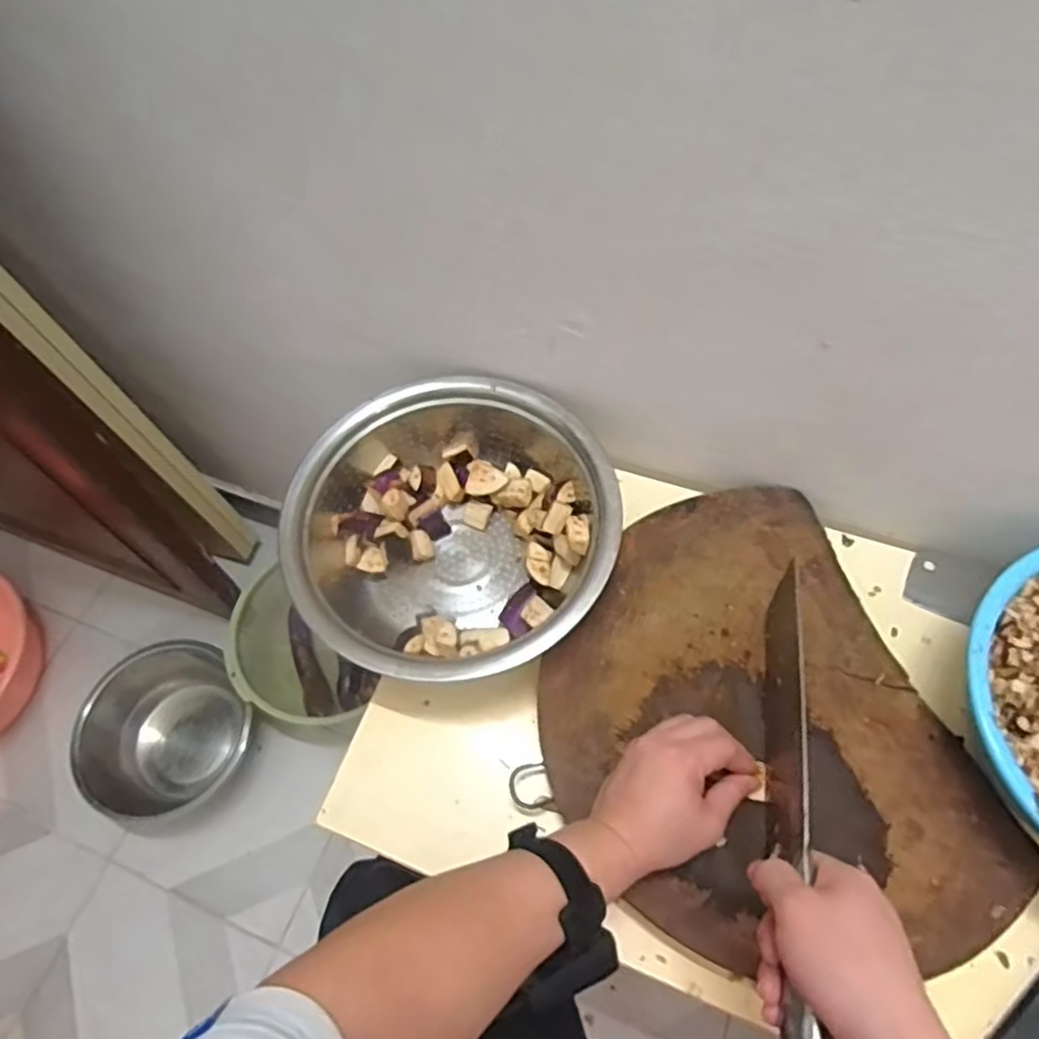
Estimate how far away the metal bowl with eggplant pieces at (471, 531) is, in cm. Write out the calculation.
Opposite edges: (279, 531), (622, 531)
Actual size: about 30.8 cm
Size in pixels = 622 - 279 = 343 px
Focal length: about 680 px
Distance = focal length * actual size / size in pixels = 680 * 30.8 / 343 = 61.1 cm
